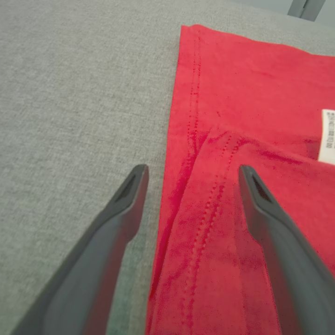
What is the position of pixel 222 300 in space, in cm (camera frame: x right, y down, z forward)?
(2.3, 5.5, 9.4)

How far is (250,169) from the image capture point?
0.096 metres

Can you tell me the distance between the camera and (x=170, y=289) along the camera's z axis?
94 mm

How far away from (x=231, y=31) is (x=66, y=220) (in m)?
0.227

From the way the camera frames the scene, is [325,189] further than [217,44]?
No

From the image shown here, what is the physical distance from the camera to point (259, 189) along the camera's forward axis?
0.290 ft

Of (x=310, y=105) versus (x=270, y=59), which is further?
(x=270, y=59)

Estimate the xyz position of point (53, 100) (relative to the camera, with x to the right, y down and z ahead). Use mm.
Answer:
(-73, -43, 149)

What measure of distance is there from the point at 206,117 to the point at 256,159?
4.2 cm

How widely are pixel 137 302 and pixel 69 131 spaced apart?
0.098m

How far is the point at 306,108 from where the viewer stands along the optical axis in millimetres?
156

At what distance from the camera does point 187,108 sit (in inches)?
5.82

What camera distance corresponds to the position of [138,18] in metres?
0.221

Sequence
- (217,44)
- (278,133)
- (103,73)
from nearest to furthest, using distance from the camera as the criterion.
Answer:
(278,133)
(103,73)
(217,44)

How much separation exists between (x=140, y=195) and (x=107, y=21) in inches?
7.80

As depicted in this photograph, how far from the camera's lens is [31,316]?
0.055 meters

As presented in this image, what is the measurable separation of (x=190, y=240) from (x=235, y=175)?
43 millimetres

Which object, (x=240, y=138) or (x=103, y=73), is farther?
(x=103, y=73)

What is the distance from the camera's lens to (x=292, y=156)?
0.407ft

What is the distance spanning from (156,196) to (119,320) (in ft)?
0.181

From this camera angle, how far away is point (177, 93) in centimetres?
15.5

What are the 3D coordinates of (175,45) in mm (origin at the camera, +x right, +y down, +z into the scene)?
(8, -108, 195)

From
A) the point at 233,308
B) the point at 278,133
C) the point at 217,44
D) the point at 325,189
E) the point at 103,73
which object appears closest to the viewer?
the point at 233,308
